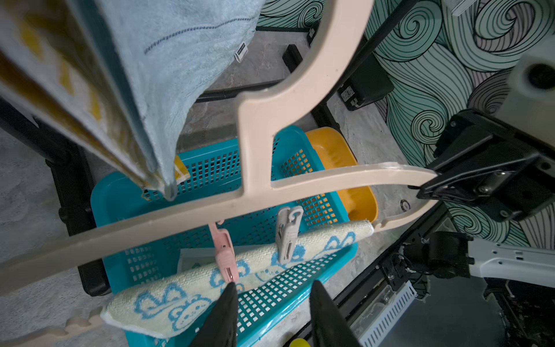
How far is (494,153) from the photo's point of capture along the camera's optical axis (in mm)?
168

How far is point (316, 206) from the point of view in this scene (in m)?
0.411

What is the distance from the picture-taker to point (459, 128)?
203mm

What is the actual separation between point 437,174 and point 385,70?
27.65 inches

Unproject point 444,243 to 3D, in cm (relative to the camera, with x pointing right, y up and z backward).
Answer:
(37.5, -13.6, -42.6)

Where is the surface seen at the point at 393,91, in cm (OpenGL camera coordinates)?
(44.5, 29.8, -72.2)

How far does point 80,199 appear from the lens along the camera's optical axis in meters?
0.283

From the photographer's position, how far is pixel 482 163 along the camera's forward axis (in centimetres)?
16.8

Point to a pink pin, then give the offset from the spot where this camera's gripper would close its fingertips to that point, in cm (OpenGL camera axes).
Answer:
[224,252], offset (-4.2, -0.8, -6.7)

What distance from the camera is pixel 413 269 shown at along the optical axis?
49.6 centimetres

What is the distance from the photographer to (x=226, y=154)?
1.105 feet

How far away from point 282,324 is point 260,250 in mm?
264

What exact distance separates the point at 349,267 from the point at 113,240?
48.3 centimetres

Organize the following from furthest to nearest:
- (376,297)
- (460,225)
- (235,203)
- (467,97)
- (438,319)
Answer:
(460,225)
(467,97)
(438,319)
(376,297)
(235,203)

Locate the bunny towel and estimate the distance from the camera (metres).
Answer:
(168, 300), 0.172 metres

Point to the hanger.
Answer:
(258,144)

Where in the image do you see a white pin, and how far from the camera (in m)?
(286, 234), 0.171 m

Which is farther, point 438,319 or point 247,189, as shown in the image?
point 438,319

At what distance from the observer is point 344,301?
43.4 cm

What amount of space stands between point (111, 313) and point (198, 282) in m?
0.066

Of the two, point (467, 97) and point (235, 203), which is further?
point (467, 97)
